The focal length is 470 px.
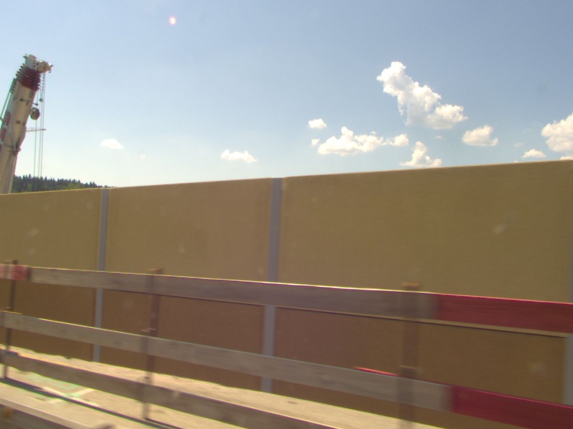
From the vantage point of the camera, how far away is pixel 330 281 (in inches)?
341

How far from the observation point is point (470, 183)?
770cm

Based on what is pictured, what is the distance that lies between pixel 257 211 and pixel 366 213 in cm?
224

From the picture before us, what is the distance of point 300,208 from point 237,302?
2.31m

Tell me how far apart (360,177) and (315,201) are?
952 mm

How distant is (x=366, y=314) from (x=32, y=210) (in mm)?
10128

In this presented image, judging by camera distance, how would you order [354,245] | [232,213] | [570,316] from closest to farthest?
[570,316] → [354,245] → [232,213]

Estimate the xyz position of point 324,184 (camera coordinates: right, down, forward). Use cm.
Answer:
(69, -53, 878)

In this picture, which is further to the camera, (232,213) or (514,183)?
(232,213)

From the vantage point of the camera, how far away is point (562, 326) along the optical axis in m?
7.04

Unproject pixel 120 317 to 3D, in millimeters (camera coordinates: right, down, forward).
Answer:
(-4091, 2458, 11094)

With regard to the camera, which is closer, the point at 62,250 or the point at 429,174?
the point at 429,174

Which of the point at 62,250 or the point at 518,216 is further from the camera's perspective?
the point at 62,250

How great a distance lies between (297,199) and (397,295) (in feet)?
8.23

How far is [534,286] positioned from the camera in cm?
723

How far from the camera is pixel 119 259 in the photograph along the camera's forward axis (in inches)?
441

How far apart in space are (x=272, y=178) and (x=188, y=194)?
7.10 ft

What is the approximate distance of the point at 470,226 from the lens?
7.66m

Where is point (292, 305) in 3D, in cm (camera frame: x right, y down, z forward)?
(11, 169, 899)

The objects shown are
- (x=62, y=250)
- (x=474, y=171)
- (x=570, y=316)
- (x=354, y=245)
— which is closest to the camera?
(x=570, y=316)

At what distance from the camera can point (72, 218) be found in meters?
12.1

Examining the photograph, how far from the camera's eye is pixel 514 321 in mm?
7302

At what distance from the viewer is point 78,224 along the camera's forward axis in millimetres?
12023
